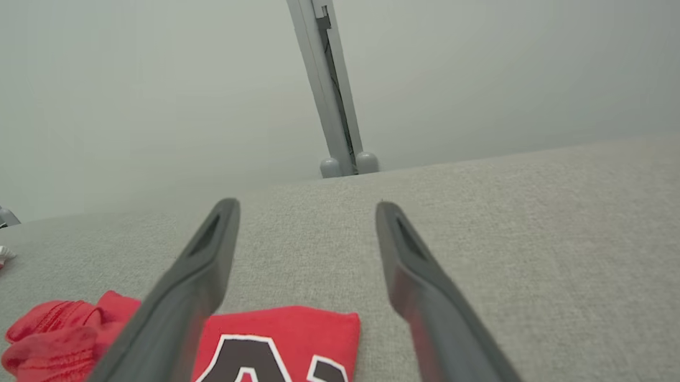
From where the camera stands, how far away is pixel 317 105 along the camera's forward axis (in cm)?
62.3

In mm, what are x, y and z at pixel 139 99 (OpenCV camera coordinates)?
(-395, -182, 657)

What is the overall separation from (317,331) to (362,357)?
2.9cm

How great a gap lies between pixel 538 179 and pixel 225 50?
51.4 centimetres

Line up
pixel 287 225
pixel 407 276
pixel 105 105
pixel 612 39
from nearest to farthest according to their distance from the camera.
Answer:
1. pixel 407 276
2. pixel 287 225
3. pixel 612 39
4. pixel 105 105

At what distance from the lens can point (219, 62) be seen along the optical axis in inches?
23.54

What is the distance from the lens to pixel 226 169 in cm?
72.3

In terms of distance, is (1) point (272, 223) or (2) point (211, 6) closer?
(1) point (272, 223)

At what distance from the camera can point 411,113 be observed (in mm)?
612

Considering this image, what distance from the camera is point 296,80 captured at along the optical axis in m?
0.60

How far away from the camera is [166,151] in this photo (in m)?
0.72

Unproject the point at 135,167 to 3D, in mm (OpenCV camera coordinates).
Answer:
(-462, -54, 753)

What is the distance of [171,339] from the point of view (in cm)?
6.3

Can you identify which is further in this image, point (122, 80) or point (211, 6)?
point (122, 80)

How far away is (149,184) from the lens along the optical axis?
0.78m

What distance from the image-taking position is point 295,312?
0.20 m

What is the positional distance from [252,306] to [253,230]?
0.309ft

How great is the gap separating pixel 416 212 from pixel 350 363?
147mm

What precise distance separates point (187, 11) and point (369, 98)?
13.27 inches

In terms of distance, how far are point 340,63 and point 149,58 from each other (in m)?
0.35

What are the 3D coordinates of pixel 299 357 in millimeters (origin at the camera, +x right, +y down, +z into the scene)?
(-20, 83, 174)

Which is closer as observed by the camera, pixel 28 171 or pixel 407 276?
pixel 407 276

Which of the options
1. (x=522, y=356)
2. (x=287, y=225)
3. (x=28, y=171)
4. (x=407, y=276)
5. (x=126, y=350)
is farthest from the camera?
(x=28, y=171)
